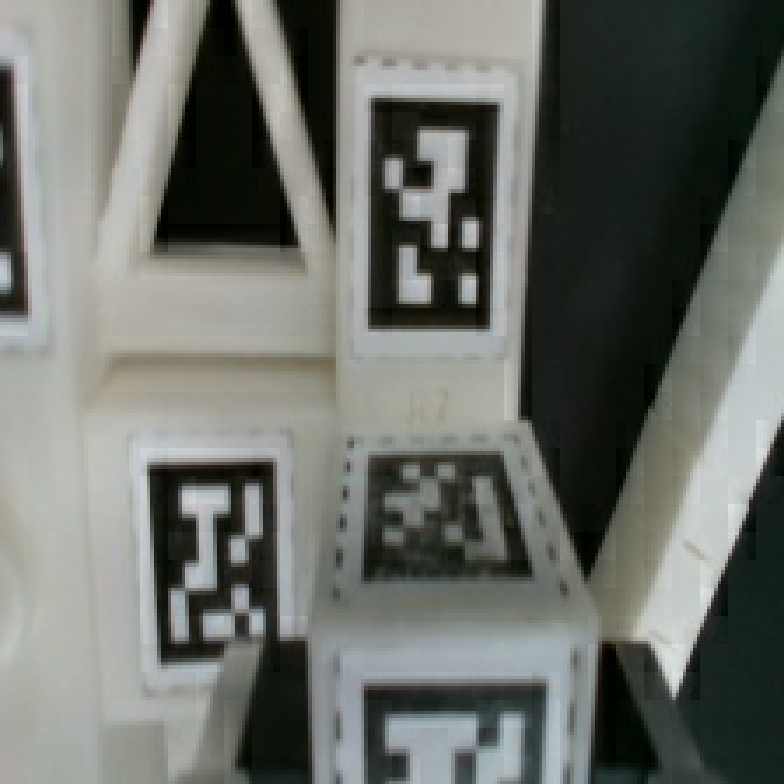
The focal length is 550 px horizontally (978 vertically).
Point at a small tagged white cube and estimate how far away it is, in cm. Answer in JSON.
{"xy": [215, 516], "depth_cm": 9.8}
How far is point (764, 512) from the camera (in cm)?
20.7
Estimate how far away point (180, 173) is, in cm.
16.5
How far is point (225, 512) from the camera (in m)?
0.098
